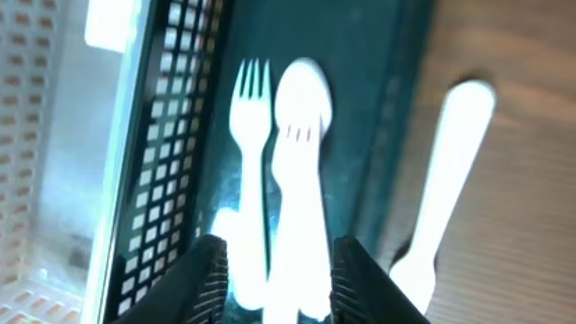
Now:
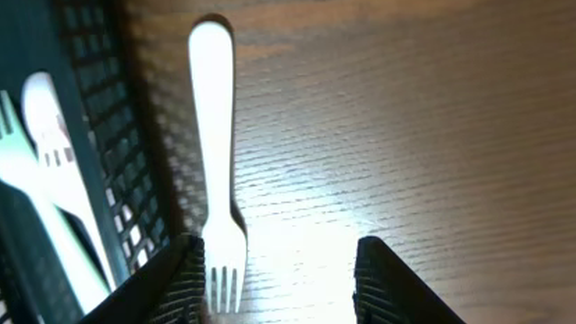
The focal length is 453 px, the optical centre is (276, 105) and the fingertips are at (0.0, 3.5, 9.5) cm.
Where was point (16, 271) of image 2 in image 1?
[193, 211]
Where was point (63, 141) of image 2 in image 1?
[313, 123]
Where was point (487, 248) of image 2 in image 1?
out of view
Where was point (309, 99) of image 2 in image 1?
[522, 179]
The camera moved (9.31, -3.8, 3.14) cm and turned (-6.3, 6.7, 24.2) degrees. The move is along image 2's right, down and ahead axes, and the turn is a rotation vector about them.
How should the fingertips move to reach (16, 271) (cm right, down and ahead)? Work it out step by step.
Same point in image 1: (193, 211)
Lens distortion: small
Without the rotation = (193, 211) rotated by (6.3, -6.7, -24.2) degrees = (182, 198)
Disparity in x = 182 - 16 = 166 px
Pixels from centre = 182 - 276 = -94 px
Depth = (focal length * move right - pixels from centre * move ahead) / disparity = (453 * 9.31 - (-94) * 3.14) / 166 = (4217.43 - (-295.16)) / 166 = 4512.59 / 166 = 27.2 cm
Right of the camera: about -15.8 cm
Down from the camera: about 10.1 cm
Offset = (right, down, depth) - fingertips = (-15.8, 10.1, 27.2) - (0.0, 3.5, 9.5) = (-15.8, 6.6, 17.7) cm
Is that point where the fingertips would close? no
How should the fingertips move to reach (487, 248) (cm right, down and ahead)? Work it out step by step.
Same point in image 1: out of view, so can't triangulate
Depth: about 25.0 cm
Right of the camera = (x - centre x) * depth / focal length = (487 - 276) * 25.0 / 453 = 11.6 cm
Down from the camera = (y - centre y) * depth / focal length = (248 - 105) * 25.0 / 453 = 7.9 cm
Offset = (right, down, depth) - fingertips = (11.6, 7.9, 25.0) - (0.0, 3.5, 9.5) = (11.6, 4.4, 15.5) cm
Is that point where the fingertips would close? no
